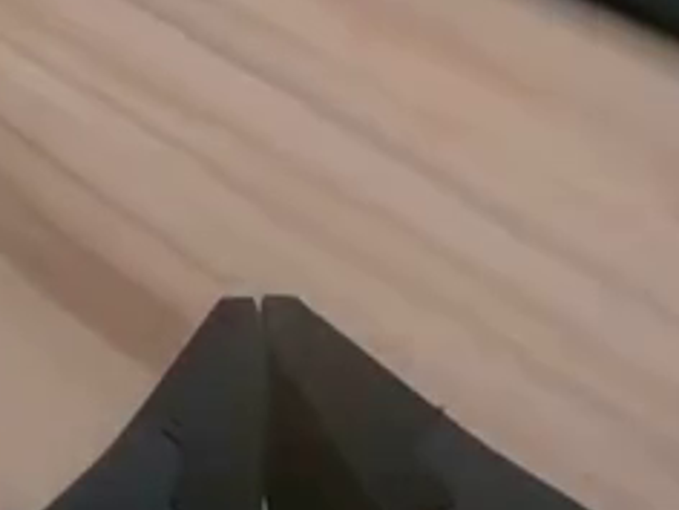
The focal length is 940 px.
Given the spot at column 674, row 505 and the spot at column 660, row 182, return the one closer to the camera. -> spot at column 674, row 505
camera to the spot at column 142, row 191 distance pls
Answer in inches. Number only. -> 16.2
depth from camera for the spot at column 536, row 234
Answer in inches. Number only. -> 16.4
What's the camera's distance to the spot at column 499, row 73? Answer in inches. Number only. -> 18.0
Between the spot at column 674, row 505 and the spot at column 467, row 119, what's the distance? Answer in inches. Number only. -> 7.1
